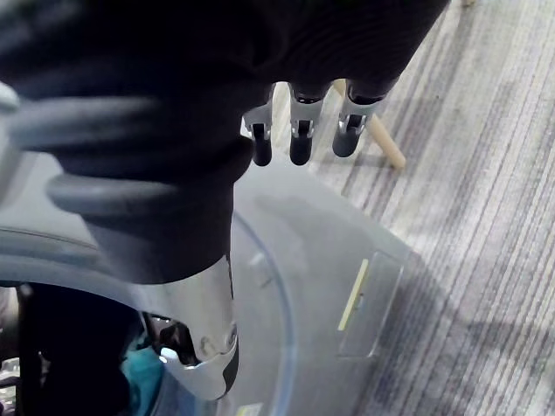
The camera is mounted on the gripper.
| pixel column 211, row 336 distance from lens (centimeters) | 11 |
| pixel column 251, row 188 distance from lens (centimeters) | 19 |
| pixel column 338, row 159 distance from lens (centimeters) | 59 |
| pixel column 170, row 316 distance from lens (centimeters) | 10 |
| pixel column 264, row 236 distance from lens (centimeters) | 21 |
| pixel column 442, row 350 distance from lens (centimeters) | 35 |
